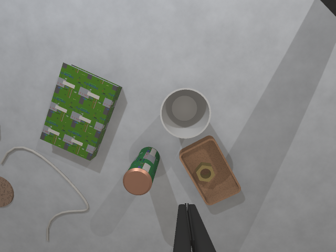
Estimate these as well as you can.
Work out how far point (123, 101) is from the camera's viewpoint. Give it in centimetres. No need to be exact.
45 centimetres

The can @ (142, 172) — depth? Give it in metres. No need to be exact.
0.33 metres

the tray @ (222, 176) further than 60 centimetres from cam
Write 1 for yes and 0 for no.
0

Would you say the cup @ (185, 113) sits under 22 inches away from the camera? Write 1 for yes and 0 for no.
1

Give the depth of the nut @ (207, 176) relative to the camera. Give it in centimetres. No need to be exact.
45 centimetres

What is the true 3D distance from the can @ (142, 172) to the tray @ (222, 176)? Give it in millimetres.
223 millimetres

